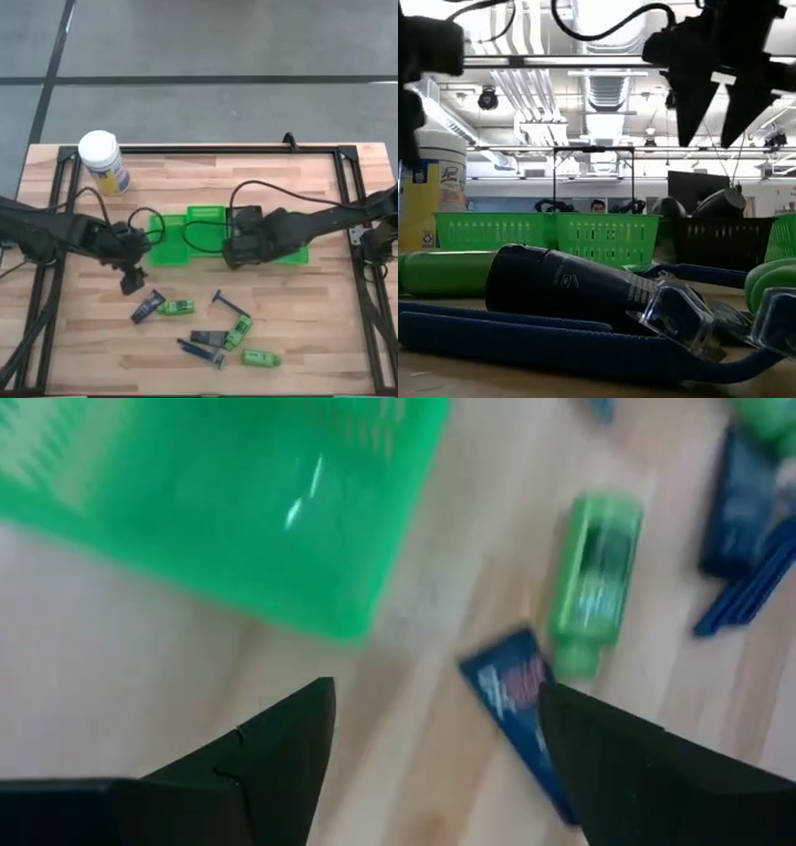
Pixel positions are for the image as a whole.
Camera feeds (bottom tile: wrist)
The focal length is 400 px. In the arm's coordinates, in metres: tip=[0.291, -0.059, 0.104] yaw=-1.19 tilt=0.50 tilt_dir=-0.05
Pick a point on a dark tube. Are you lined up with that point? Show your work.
Dark tube: pixel (517, 697)
Spot straight below the gripper: (378, 683)
Error right in the picture ≈ 0.070 m
Error up in the picture ≈ -0.008 m
Picture right, in the arm's axes = (cos(yaw), sin(yaw)) = (cos(-1.19), sin(-1.19)) = (0.372, -0.928)
Picture up, in the arm's axes = (-sin(yaw), cos(yaw)) = (0.928, 0.372)
Move = error right × picture right + error up × picture up = 0.070 × (0.372, -0.928) + (-0.008) × (0.928, 0.372) = (0.019, -0.068) m
New position = tip + move = (0.291, -0.059) + (0.019, -0.068) = (0.310, -0.127) m
Distance to move = √(0.019² + (-0.068)²) = 0.071 m
Lined up (within 0.02 m)? 0.071 ≥ 0.02, so no
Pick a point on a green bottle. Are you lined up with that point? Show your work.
Green bottle: pixel (597, 572)
Spot straight below the gripper: (378, 683)
Error right in the picture ≈ 0.107 m
Error up in the picture ≈ 0.055 m
Picture right, in the arm's axes = (cos(yaw), sin(yaw)) = (cos(-1.19), sin(-1.19)) = (0.372, -0.928)
Picture up, in the arm's axes = (-sin(yaw), cos(yaw)) = (0.928, 0.372)
Move = error right × picture right + error up × picture up = 0.107 × (0.372, -0.928) + 0.055 × (0.928, 0.372) = (0.091, -0.079) m
New position = tip + move = (0.291, -0.059) + (0.091, -0.079) = (0.382, -0.138) m
Distance to move = √(0.091² + (-0.079)²) = 0.121 m
Lined up (within 0.02 m)? 0.121 ≥ 0.02, so no
